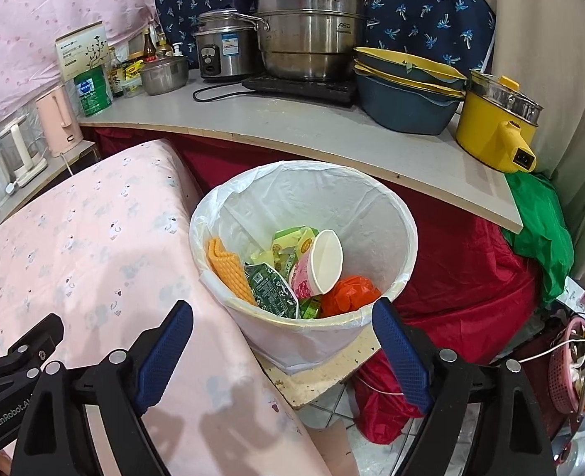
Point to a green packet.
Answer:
column 271, row 289
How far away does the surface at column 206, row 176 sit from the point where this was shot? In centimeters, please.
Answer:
It's roughly 67.3 centimetres from the lens.
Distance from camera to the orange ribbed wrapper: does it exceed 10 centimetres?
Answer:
yes
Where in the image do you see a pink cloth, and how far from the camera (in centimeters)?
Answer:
column 74, row 247, 27.4 centimetres
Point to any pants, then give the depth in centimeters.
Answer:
I don't see the pants anywhere in the frame.
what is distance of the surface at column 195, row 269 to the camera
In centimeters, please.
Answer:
Roughly 25.1 centimetres.
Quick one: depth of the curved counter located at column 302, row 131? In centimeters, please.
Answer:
Around 41.1 centimetres.
